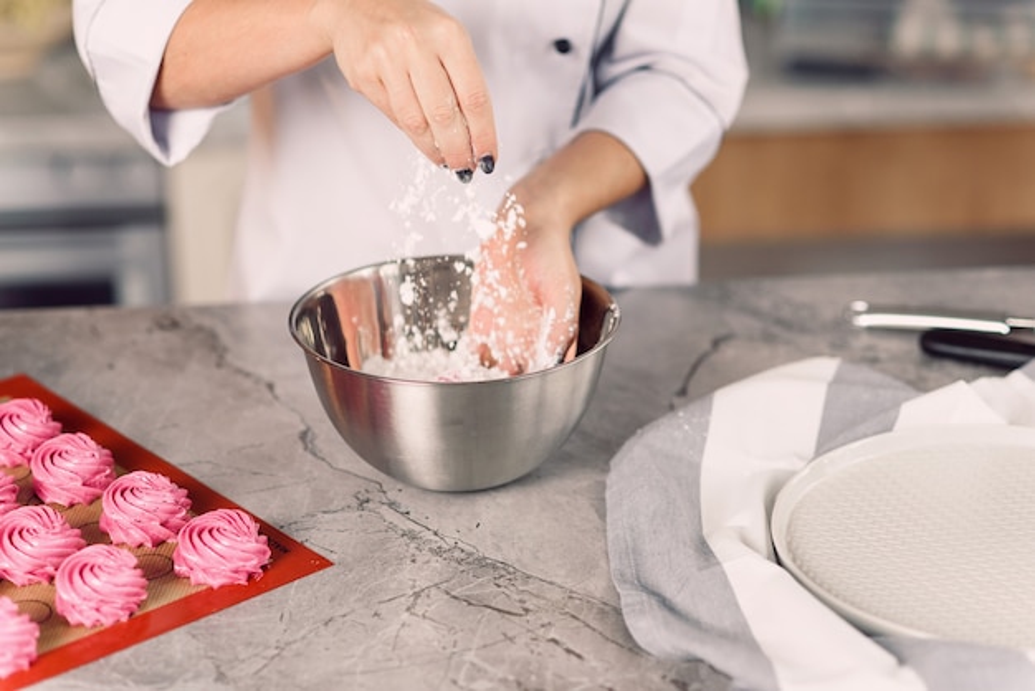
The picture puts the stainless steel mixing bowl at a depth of 1.30 m.
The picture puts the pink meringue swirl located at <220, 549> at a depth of 1.25 m.
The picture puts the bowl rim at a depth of 1.28 m.
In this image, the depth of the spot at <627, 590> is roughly 1.24 m.
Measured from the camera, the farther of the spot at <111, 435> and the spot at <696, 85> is the spot at <696, 85>.
